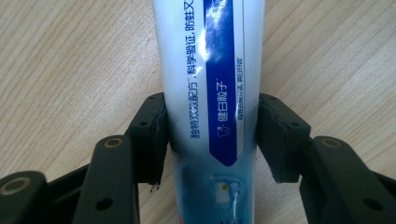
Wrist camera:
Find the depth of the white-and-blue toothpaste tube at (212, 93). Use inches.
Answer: 2.8 inches
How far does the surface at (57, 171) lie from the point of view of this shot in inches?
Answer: 4.5 inches
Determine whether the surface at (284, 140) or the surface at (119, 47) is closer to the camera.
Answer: The surface at (284, 140)
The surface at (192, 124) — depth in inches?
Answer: 3.0 inches
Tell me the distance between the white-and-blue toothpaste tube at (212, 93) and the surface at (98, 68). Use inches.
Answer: 2.6 inches
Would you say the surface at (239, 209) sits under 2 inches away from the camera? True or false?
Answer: False
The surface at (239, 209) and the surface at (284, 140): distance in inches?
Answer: 1.4 inches
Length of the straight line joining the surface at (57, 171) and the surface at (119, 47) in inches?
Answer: 3.2 inches
